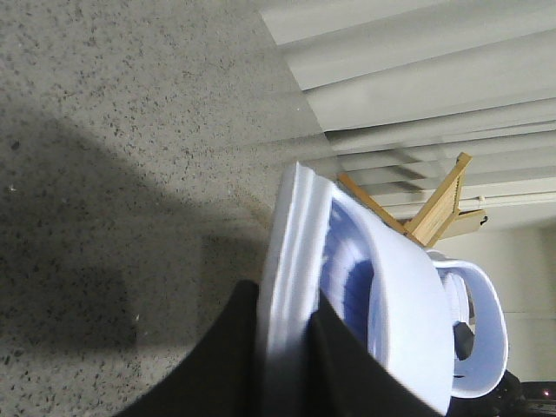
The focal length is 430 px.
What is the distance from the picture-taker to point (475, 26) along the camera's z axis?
1.878ft

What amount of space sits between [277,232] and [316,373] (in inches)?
1.23

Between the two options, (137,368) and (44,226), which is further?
(137,368)

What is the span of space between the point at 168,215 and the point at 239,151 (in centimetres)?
14.4

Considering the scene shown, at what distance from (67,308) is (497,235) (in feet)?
6.134

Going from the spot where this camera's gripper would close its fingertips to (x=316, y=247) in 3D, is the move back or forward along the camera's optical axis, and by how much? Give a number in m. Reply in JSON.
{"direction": "back", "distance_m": 0.018}

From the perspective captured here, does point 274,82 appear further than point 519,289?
No

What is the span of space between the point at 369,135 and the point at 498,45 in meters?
0.321

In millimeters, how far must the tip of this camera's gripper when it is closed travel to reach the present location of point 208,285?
231

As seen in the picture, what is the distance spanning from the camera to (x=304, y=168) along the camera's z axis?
10.7 centimetres

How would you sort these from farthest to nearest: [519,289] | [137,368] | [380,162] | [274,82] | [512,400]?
1. [519,289]
2. [380,162]
3. [274,82]
4. [512,400]
5. [137,368]

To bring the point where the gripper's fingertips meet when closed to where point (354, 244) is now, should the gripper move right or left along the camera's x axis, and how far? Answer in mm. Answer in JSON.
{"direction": "right", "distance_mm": 32}

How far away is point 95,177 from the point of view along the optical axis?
9.06 inches

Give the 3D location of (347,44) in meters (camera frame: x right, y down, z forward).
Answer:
(0.101, -0.213, 0.625)

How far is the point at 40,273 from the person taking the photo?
191 mm

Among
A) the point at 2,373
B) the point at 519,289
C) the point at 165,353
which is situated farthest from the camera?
the point at 519,289

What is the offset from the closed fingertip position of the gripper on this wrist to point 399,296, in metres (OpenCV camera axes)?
(0.049, 0.010, 0.058)

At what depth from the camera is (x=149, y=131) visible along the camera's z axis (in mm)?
281

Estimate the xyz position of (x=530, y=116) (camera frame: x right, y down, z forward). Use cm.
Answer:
(49.1, -14.5, 84.3)

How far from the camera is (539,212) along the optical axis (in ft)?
4.825

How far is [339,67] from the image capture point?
65.1 centimetres

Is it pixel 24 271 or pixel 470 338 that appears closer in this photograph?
pixel 24 271

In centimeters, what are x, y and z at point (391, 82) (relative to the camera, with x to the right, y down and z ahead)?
(19.0, -18.2, 72.2)

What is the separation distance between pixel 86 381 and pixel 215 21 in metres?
0.314

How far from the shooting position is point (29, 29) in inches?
7.84

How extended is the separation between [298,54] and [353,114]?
0.624 ft

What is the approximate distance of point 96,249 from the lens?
225 mm
